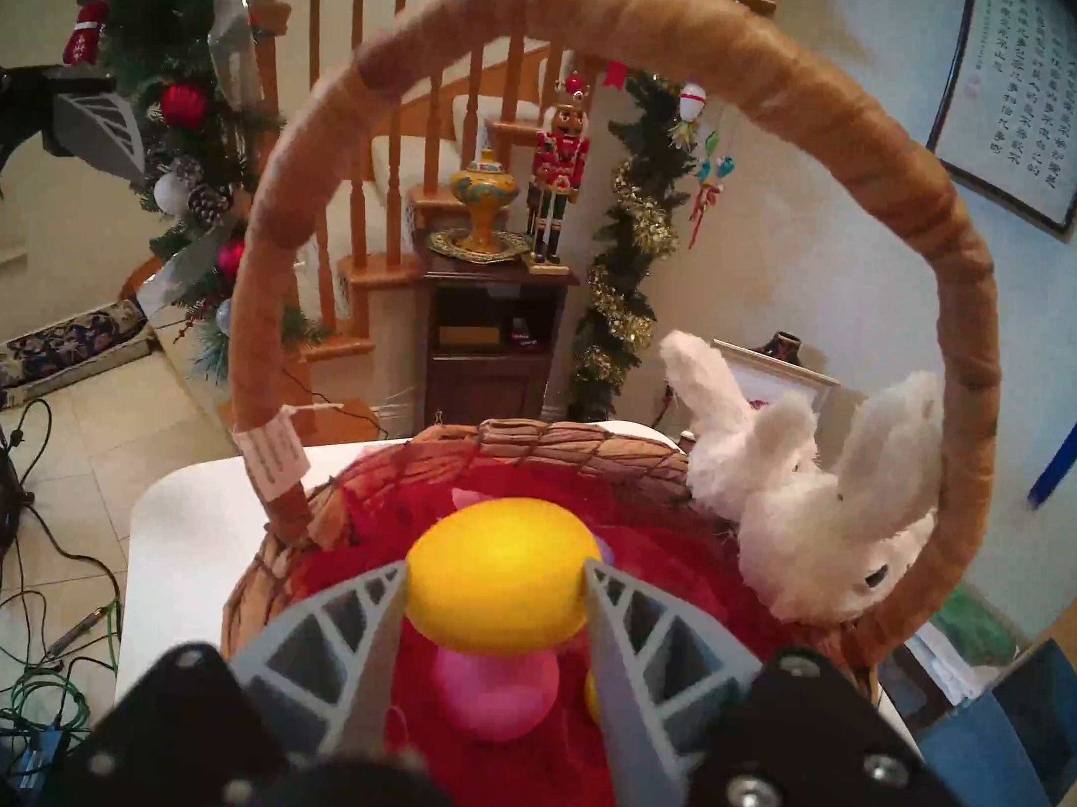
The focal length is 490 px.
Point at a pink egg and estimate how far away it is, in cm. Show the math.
Pixel: (495, 697)
Edge pixels: (438, 693), (556, 697)
Size in the image = sqrt((556 - 438)^2 + (697 - 693)^2) = 118 px
Real size: about 3.5 cm
Depth = focal length * real size / size in the image = 490 * 3.5 / 118 = 14.5 cm
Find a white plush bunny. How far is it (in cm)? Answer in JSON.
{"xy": [813, 503], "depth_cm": 16.0}
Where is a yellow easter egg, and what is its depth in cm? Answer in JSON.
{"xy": [495, 571], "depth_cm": 11.4}
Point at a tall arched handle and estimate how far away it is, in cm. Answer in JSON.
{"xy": [611, 24], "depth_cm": 6.6}
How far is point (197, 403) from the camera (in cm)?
162.8
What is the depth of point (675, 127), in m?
0.895
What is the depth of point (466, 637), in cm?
11.4
